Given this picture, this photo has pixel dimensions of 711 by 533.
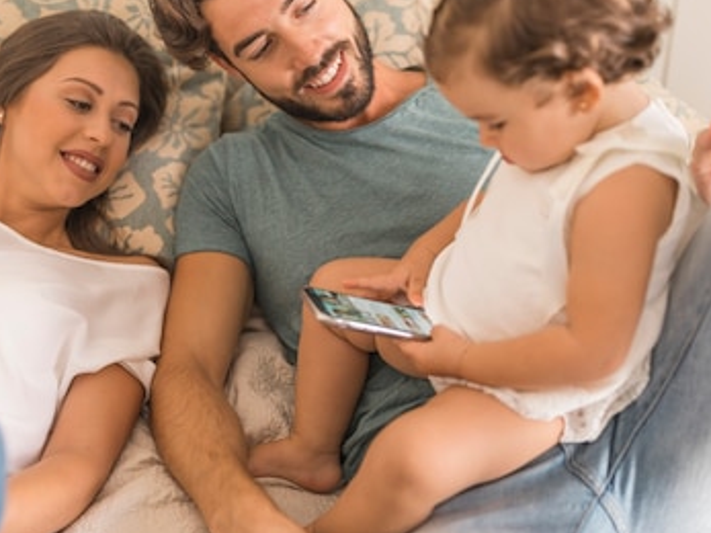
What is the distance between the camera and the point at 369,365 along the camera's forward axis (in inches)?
50.6

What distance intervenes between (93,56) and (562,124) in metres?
0.79

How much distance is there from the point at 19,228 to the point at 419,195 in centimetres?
57

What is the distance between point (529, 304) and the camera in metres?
1.02

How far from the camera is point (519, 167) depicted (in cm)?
103

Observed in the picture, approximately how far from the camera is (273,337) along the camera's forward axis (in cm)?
149

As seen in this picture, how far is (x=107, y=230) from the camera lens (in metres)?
1.53

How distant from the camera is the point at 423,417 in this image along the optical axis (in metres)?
1.02

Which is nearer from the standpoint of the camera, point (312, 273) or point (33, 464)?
point (33, 464)

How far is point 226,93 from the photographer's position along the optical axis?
172 centimetres

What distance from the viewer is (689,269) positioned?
97 centimetres

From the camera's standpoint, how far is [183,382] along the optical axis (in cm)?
129

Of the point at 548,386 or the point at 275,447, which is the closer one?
the point at 548,386

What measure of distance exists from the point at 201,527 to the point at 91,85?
2.16 ft

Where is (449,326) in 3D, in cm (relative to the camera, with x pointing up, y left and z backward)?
(-6, -10, -108)

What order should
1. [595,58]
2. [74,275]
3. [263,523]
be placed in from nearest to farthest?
[595,58]
[263,523]
[74,275]

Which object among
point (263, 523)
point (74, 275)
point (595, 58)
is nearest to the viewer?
point (595, 58)

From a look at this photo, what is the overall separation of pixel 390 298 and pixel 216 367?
0.29 meters

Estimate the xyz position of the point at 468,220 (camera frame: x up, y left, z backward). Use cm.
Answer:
(5, -12, -112)

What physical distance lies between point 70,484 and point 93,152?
1.71ft

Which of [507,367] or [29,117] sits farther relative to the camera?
[29,117]

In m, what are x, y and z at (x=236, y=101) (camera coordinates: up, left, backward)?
(0.29, 0.21, -1.74)

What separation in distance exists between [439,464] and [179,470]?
37 centimetres
